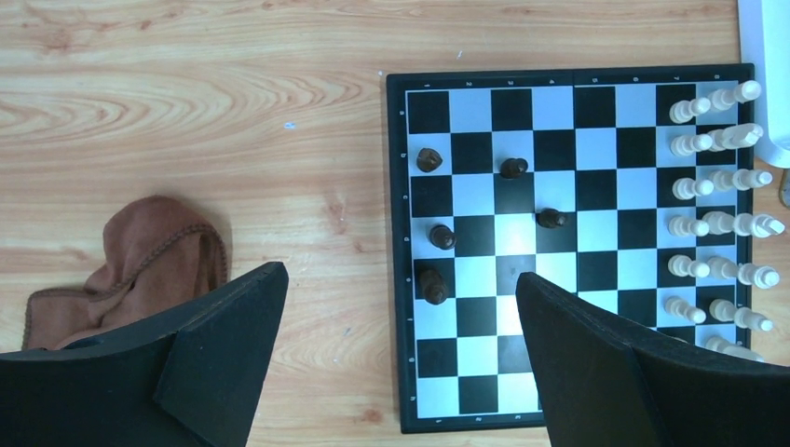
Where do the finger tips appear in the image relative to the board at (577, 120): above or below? Below
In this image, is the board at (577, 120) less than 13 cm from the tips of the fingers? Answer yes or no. No
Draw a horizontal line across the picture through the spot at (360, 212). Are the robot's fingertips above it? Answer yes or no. No
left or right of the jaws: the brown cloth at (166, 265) Left
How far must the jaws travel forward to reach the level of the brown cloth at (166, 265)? 3.0 in
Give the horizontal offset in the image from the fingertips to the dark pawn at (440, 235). 1.0 in to the right
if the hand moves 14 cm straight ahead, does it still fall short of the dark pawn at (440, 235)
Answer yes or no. No
